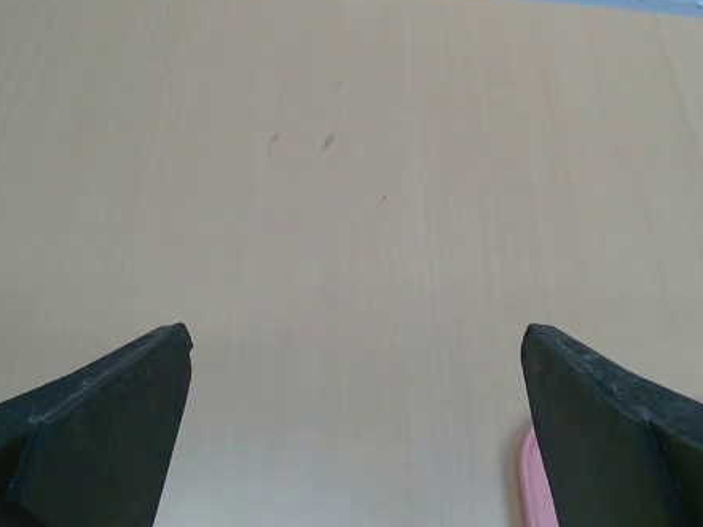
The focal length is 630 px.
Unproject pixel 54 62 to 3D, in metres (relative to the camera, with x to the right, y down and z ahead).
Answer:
(-0.194, -0.132, 0.416)

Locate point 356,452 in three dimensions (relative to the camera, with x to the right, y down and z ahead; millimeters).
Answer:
(2, 92, 302)

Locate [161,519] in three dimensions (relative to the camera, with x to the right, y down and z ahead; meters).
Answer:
(-0.086, 0.116, 0.284)

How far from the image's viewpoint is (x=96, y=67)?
41.7 centimetres

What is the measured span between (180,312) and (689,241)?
0.30 m

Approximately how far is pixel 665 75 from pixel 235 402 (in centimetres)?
38.0

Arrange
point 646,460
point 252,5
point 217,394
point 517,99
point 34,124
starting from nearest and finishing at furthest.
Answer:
point 646,460 < point 217,394 < point 34,124 < point 517,99 < point 252,5

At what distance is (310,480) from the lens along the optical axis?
29.5 centimetres

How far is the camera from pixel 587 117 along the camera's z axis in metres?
0.42

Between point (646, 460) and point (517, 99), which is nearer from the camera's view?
point (646, 460)

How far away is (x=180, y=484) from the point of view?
11.47 inches

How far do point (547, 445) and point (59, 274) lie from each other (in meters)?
0.29

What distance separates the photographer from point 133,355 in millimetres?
122

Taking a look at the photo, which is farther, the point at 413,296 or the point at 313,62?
the point at 313,62

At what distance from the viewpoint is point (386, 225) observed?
36.8 cm

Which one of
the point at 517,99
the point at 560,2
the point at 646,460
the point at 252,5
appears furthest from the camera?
the point at 560,2

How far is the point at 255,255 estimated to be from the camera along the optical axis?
35.3 cm

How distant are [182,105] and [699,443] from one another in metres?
0.38

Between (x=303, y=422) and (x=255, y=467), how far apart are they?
31 millimetres

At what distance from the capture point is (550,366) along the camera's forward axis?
127mm

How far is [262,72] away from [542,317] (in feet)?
0.80

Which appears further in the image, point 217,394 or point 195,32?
point 195,32

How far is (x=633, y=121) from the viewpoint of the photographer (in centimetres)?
42.2
